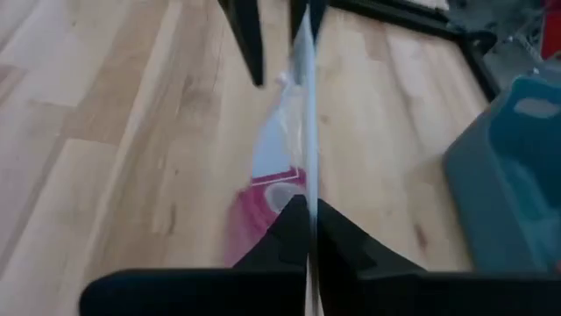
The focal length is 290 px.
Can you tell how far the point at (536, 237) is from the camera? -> about 13.9 inches
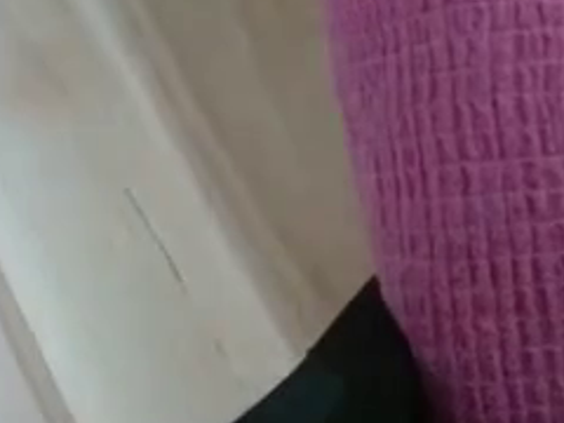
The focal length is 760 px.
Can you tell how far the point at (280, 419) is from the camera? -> about 2.6 inches
